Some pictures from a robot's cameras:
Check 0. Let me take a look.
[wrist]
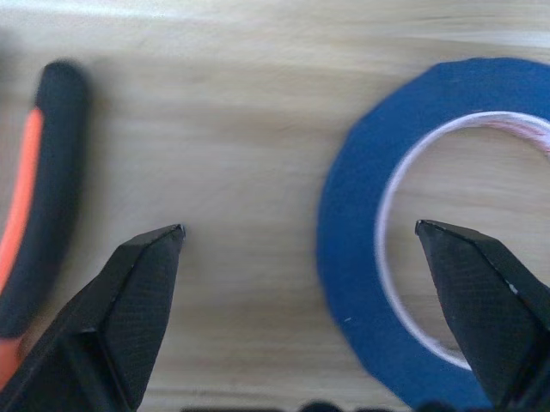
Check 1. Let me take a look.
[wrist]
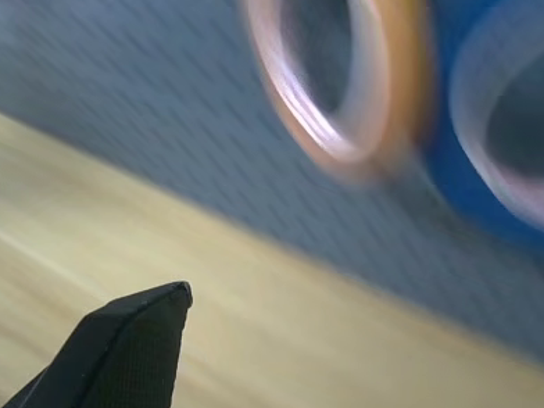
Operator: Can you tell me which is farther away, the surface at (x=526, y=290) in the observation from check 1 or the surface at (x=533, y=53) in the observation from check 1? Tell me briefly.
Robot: The more distant is the surface at (x=526, y=290) in the observation from check 1.
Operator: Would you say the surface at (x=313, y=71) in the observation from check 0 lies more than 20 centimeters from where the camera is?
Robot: no
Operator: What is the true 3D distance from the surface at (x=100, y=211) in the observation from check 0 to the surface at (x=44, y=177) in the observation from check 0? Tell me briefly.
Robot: Just about 1.8 centimeters.
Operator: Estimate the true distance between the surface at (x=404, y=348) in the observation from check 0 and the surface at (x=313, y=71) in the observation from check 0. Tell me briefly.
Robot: Just about 9.5 centimeters.
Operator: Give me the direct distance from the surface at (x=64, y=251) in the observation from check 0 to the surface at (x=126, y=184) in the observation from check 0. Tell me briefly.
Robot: 2.6 centimeters
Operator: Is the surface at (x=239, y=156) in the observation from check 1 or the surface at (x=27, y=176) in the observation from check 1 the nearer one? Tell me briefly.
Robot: The surface at (x=239, y=156) in the observation from check 1 is nearer.
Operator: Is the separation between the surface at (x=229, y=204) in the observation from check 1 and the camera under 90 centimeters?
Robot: yes
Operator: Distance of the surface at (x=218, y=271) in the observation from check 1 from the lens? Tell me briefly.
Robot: 37.7 centimeters from the camera.
